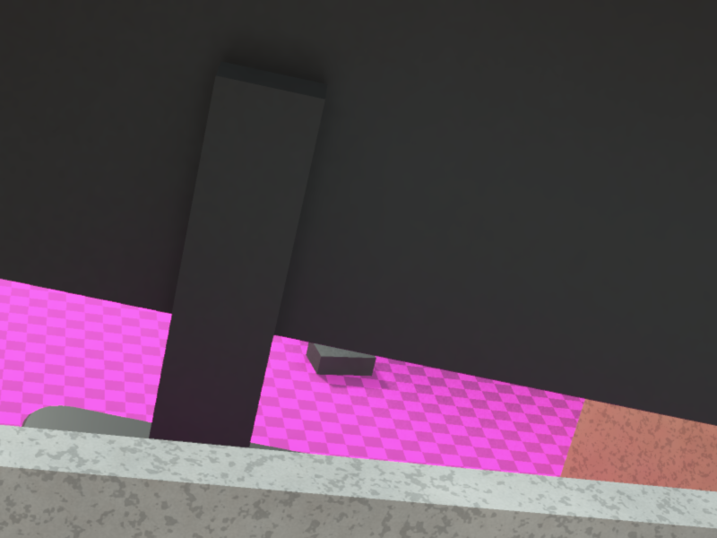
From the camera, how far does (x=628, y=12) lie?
2.387 ft

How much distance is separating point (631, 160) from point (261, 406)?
35.0 centimetres

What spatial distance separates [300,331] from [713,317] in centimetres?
22.5

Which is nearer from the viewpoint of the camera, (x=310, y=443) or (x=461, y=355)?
(x=461, y=355)

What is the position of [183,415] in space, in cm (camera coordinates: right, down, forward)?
(-9.5, 8.0, 79.8)

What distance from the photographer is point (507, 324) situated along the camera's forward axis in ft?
2.62

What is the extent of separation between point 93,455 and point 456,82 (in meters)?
0.40

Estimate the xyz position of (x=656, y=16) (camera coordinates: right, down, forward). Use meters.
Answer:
(0.148, -0.125, 0.728)

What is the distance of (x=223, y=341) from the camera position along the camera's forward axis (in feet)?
2.55

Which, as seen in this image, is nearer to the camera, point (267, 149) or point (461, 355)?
point (267, 149)

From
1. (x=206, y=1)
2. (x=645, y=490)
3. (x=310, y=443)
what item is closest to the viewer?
(x=645, y=490)

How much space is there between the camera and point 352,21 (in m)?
0.73

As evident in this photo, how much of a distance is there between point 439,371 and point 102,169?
0.41m

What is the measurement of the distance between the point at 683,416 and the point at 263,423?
0.29 meters

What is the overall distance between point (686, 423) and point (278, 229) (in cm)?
30.3

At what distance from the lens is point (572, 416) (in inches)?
42.63

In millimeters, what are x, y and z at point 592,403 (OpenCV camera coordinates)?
(151, 87, 946)

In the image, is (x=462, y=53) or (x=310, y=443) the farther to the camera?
(x=310, y=443)

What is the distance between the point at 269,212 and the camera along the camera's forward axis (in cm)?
74.8

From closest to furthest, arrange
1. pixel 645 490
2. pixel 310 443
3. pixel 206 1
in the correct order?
pixel 645 490, pixel 206 1, pixel 310 443

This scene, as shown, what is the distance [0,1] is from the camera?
2.404 ft

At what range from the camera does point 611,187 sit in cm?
76.6

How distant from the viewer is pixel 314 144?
0.73 metres
